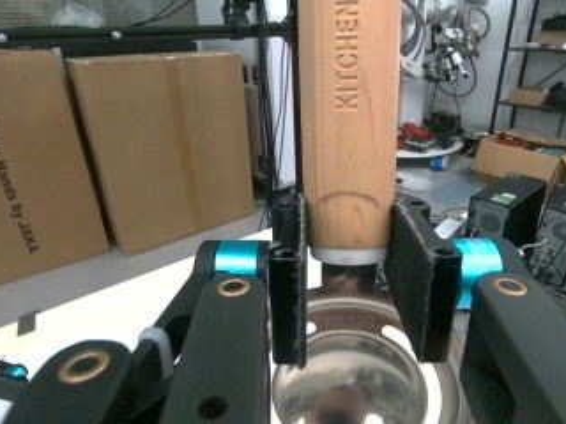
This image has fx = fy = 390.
The range from the camera to the wooden-handled metal ladle at (349, 133) is 9 centimeters.
The segment joining the spot at (248, 121) and the spot at (94, 235) has a length of 101 centimeters.
Between the spot at (547, 83) and the spot at (114, 76), the one more in the foreground is the spot at (114, 76).
The photo places the spot at (36, 158) at a depth of 167 centimeters.
